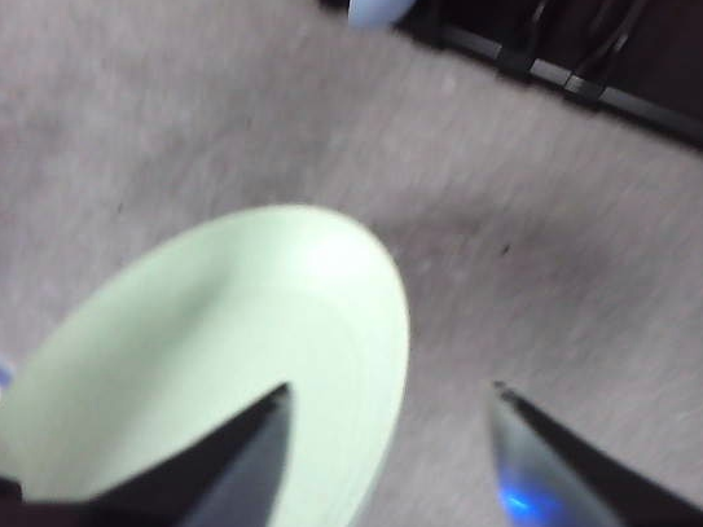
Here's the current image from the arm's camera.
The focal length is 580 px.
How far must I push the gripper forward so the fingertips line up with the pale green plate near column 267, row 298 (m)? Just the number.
0.150
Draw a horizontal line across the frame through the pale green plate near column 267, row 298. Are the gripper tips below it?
yes
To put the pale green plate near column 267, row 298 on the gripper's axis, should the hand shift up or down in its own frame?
down
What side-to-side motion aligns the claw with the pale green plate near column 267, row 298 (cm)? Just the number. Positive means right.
-6.5
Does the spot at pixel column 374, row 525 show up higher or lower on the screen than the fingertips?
lower
